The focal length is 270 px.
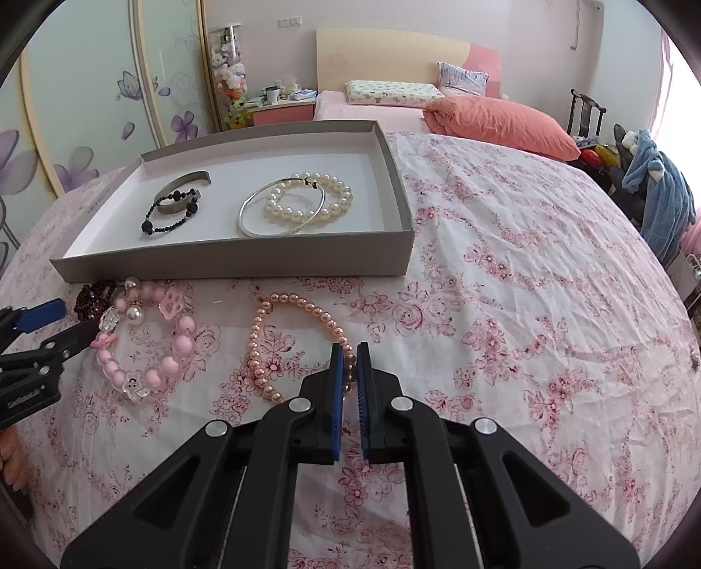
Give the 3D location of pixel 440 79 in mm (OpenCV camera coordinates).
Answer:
(678, -1535, 1509)

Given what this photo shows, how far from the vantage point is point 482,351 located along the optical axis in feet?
0.418

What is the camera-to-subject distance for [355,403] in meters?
0.113

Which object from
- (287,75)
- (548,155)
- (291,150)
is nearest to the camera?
(291,150)

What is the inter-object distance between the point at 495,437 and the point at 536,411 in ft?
0.249

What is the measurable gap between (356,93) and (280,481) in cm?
180.9

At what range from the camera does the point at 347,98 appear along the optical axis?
4.909 ft

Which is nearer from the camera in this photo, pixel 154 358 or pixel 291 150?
pixel 154 358

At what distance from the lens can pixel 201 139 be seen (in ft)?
0.858

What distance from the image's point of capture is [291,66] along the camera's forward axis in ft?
4.989

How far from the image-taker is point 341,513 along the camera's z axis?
8.1 centimetres

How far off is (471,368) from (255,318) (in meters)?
0.116

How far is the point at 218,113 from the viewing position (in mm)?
1710

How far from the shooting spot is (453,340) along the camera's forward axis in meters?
0.133

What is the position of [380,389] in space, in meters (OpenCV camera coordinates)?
(0.010, 0.036, 0.086)

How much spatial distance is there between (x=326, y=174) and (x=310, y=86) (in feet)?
6.706

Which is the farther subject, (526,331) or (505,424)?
(526,331)

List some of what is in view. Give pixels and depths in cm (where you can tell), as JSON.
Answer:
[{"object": "tray", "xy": [228, 263], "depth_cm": 14.5}, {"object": "peach bracelet", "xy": [281, 342]}, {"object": "floral cloth", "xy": [526, 285], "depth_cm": 15.6}]
